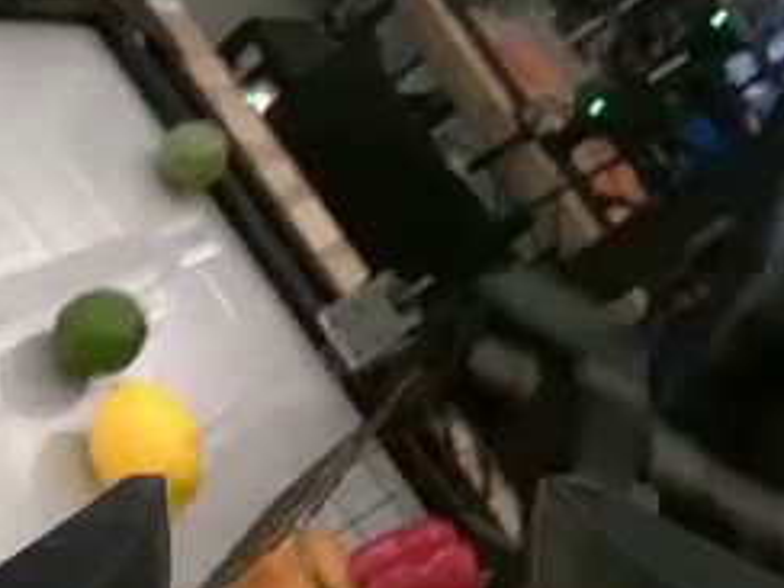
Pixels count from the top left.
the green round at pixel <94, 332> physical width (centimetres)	4.9
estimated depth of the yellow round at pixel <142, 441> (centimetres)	49.9
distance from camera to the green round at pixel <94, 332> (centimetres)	52.8
